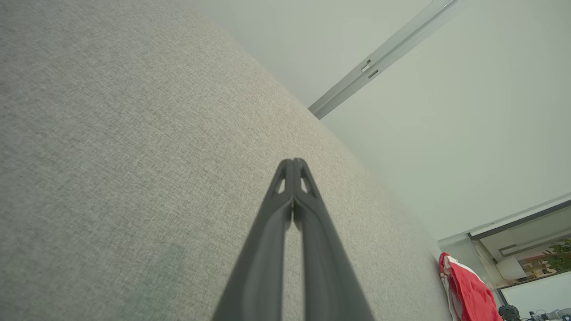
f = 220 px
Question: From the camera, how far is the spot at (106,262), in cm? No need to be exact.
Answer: 11 centimetres

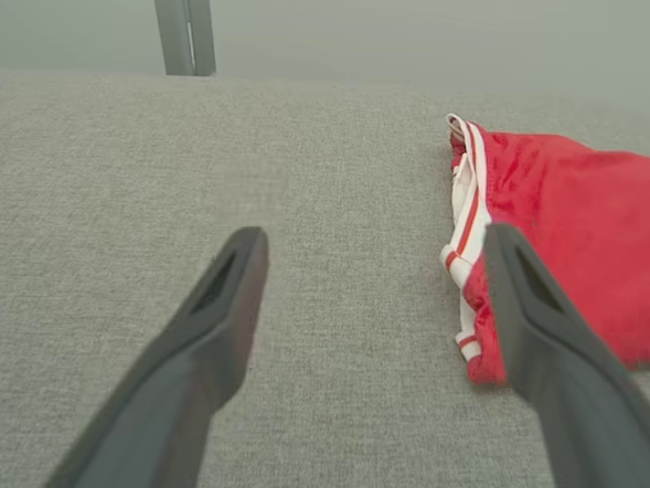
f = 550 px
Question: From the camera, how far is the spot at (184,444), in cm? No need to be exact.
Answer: 7 centimetres

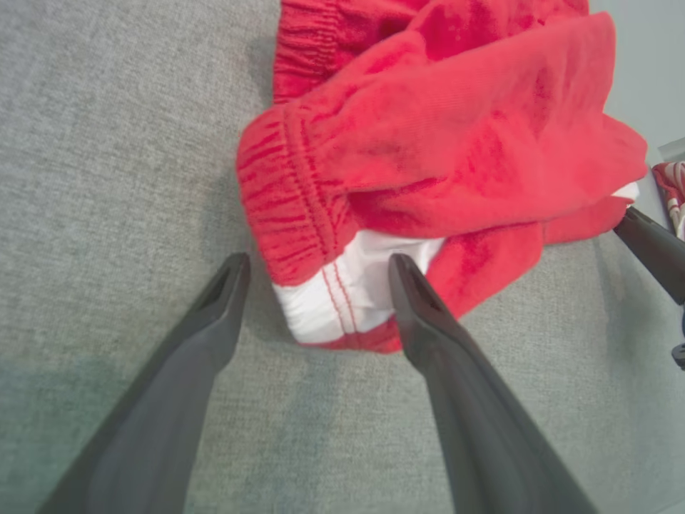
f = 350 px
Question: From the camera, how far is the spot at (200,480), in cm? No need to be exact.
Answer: 9 centimetres

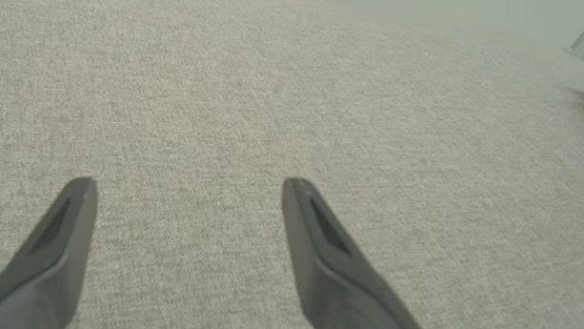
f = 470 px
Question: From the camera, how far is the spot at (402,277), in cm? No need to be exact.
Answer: 18 centimetres

